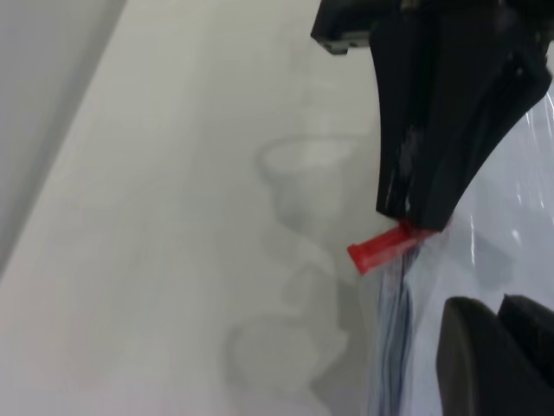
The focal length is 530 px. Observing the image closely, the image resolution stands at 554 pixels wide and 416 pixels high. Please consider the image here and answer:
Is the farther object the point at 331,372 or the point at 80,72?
the point at 80,72

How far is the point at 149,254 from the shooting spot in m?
0.33

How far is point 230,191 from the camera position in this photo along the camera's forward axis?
0.36 m

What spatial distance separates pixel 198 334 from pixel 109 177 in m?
0.14

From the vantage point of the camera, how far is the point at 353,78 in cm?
41.0

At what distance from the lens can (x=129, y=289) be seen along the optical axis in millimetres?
319

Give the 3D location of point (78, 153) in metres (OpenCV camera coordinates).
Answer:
(-0.148, -0.044, 0.387)

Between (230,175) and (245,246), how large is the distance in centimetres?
5.9

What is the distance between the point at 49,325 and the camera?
308 millimetres

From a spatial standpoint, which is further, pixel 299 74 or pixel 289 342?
pixel 299 74

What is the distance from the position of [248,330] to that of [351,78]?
0.21 metres

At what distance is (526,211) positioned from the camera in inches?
13.42

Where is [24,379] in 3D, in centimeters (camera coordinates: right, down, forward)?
(-14.0, 8.9, 29.0)

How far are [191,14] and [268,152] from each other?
0.580 feet

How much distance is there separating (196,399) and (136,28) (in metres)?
0.33

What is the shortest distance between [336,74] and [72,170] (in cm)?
20.9

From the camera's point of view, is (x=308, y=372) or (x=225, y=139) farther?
(x=225, y=139)

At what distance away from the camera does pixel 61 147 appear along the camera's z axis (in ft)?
1.28

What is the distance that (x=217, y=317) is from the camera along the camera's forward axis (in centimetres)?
30.6

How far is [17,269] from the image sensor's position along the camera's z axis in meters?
0.33

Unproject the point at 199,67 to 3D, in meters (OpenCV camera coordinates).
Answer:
(-0.067, -0.119, 0.430)
